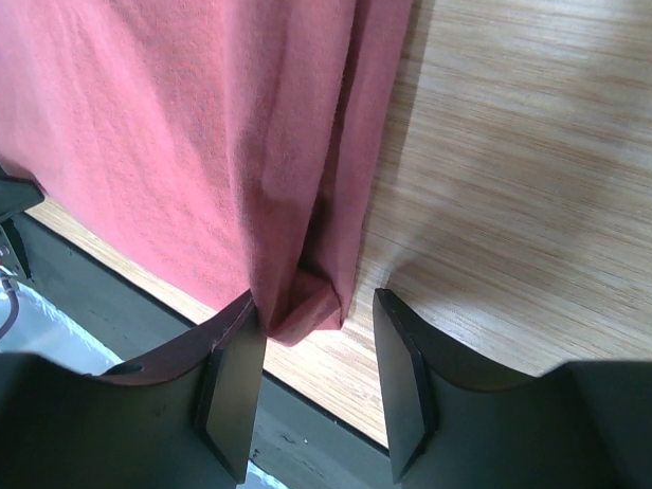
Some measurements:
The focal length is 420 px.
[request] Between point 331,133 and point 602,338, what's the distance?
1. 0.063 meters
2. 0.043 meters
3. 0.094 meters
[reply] 3.
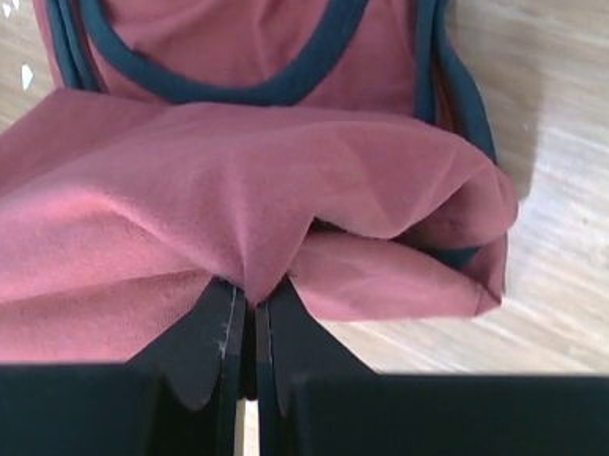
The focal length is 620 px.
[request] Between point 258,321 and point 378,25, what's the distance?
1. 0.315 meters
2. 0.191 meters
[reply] 2.
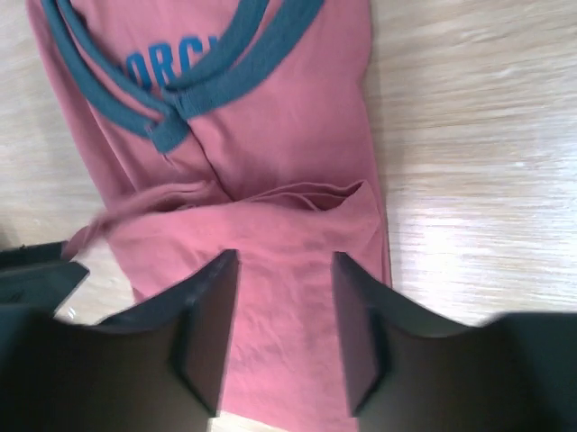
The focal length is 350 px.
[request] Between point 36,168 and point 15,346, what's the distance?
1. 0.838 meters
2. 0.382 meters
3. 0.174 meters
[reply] 2.
